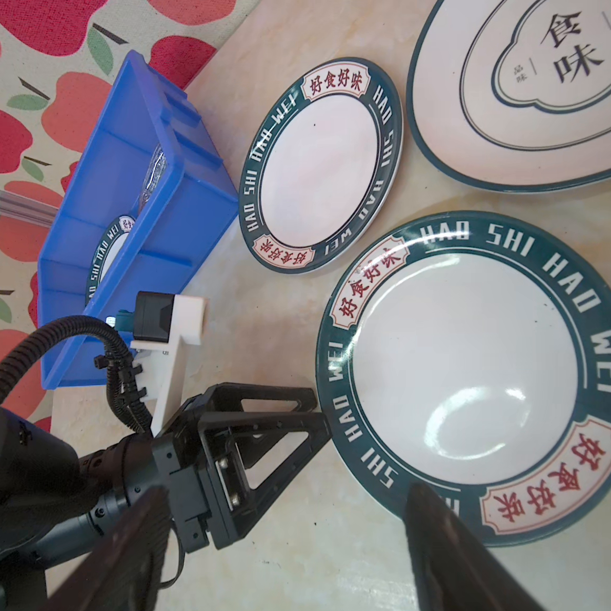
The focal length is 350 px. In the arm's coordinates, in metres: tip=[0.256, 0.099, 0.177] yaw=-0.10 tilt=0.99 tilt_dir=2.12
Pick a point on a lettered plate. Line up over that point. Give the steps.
Lettered plate: at (478, 362)
Going straight down, the gripper lands at: (465, 446)
Gap right in the picture: about 0.013 m
Gap up in the picture: about 0.045 m
Picture right, in the arm's axes = (cos(yaw), sin(yaw)) = (cos(-0.10), sin(-0.10)) = (0.995, -0.100)
Picture up, in the arm's axes = (-sin(yaw), cos(yaw)) = (0.100, 0.995)
Move = gap right * picture right + gap up * picture up = 0.013 * (0.995, -0.100) + 0.045 * (0.100, 0.995) = (0.017, 0.043) m
Target = tip + move = (0.256, 0.099) + (0.017, 0.043) = (0.273, 0.142) m
Distance to move = sqrt(0.017^2 + 0.043^2) = 0.046 m
Lined up before the move (within 0.02 m)? 0.046 >= 0.02, so no
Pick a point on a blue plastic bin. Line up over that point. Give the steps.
Blue plastic bin: at (191, 231)
Going straight down, the gripper lands at: (465, 446)
Gap right in the picture: about -0.245 m
Gap up in the picture: about 0.195 m
Picture right, in the arm's axes = (cos(yaw), sin(yaw)) = (cos(-0.10), sin(-0.10)) = (0.995, -0.100)
Picture up, in the arm's axes = (-sin(yaw), cos(yaw)) = (0.100, 0.995)
Move = gap right * picture right + gap up * picture up = -0.245 * (0.995, -0.100) + 0.195 * (0.100, 0.995) = (-0.224, 0.219) m
Target = tip + move = (0.256, 0.099) + (-0.224, 0.219) = (0.032, 0.318) m
Distance to move = sqrt((-0.224)^2 + 0.219^2) = 0.313 m
Lined up before the move (within 0.02 m)? 0.313 >= 0.02, so no
